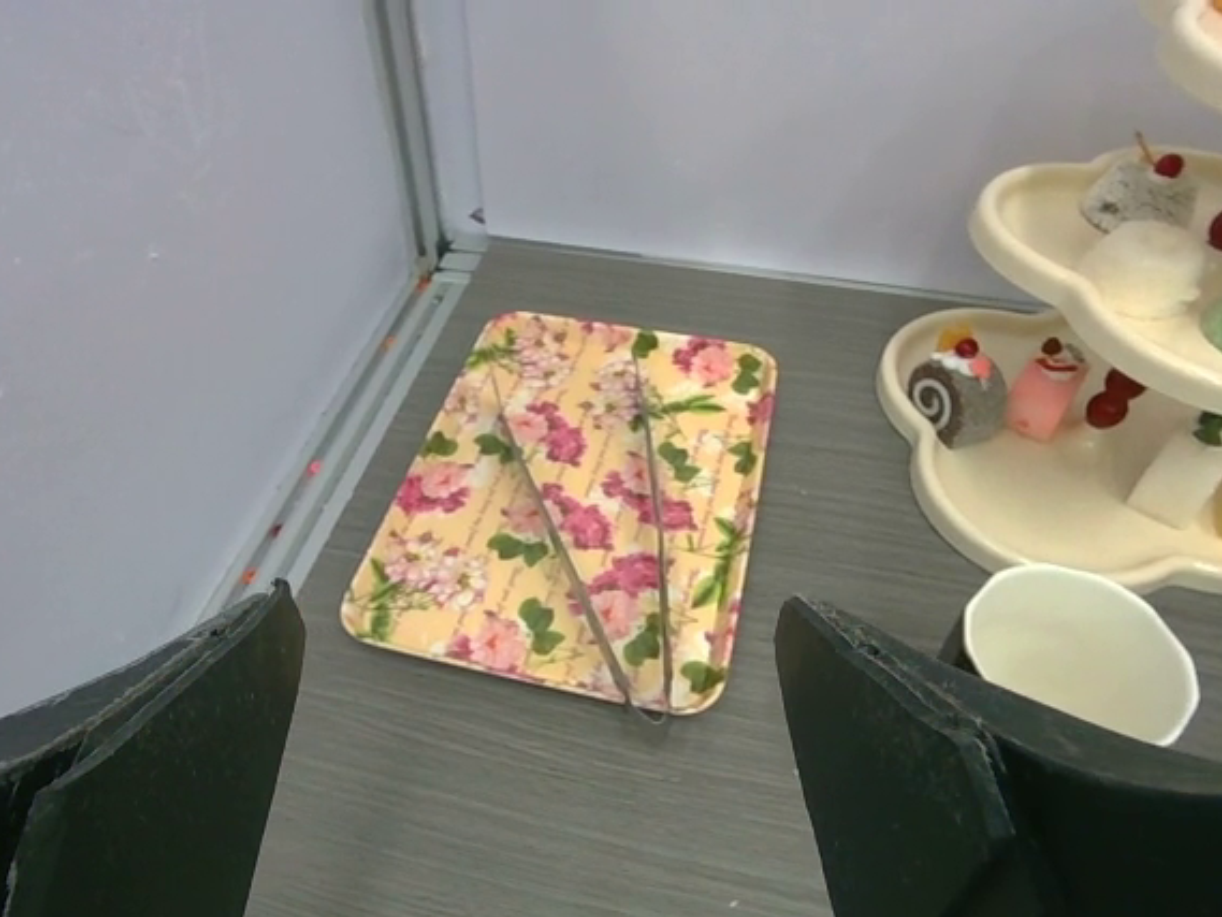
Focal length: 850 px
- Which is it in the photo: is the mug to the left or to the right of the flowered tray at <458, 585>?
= right
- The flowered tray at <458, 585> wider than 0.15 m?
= Yes
